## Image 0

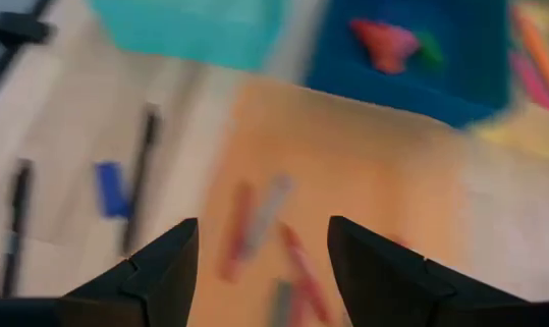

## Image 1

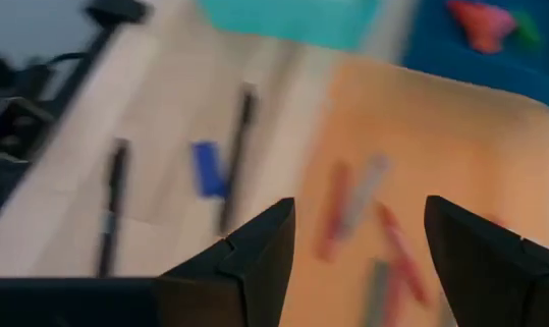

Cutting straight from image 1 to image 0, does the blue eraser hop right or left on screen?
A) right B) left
B) left
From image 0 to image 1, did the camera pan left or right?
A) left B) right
A) left
